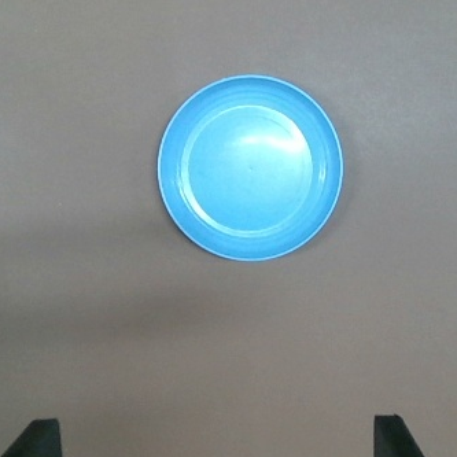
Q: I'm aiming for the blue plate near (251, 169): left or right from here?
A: right
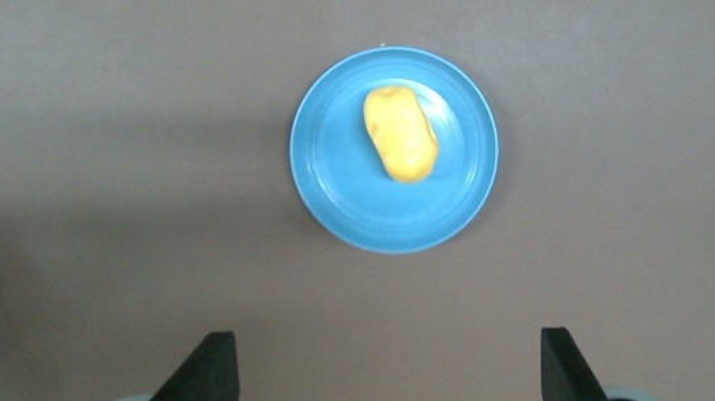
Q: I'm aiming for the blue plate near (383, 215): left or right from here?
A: left
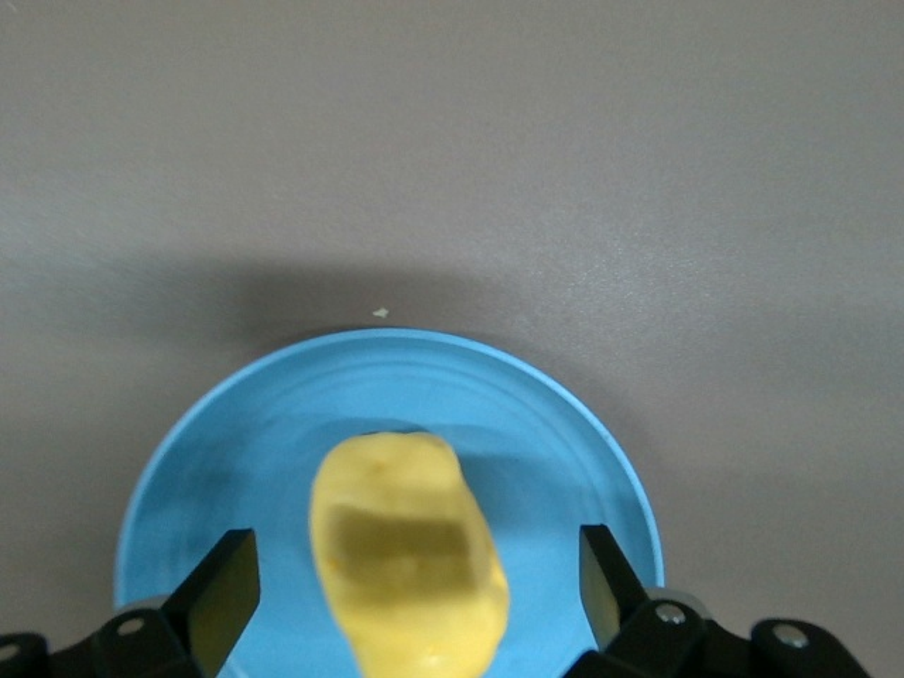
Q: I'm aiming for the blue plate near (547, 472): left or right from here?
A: right
